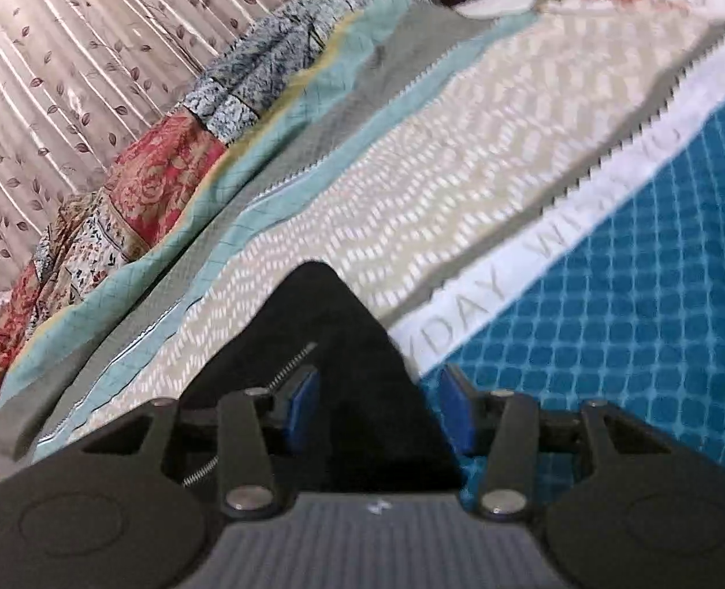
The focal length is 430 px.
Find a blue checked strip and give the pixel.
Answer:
(674,259)

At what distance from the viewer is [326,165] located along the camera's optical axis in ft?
1.340

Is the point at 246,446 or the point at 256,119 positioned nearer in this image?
the point at 246,446

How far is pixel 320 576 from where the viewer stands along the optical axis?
4.4cm

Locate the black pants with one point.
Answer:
[339,339]

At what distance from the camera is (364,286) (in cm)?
24.4

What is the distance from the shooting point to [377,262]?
0.824ft

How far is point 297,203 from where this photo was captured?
391 millimetres

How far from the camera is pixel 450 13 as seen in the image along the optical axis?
17.90 inches

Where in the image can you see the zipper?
(294, 361)

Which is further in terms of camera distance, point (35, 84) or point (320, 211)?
point (35, 84)

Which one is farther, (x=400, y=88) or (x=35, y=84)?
(x=35, y=84)

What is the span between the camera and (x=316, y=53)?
60.1 centimetres

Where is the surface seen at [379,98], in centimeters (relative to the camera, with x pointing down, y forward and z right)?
(-21.2, 43.3, 1.7)

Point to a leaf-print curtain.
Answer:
(39, 45)

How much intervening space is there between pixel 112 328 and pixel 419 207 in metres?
0.523

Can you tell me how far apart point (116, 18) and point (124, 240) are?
31.70 inches

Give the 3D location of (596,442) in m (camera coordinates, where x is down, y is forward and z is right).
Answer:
(0.028, 0.067, 0.043)

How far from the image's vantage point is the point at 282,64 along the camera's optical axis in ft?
1.973

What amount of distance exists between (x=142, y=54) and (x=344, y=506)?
128.5cm

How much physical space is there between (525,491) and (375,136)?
366 mm
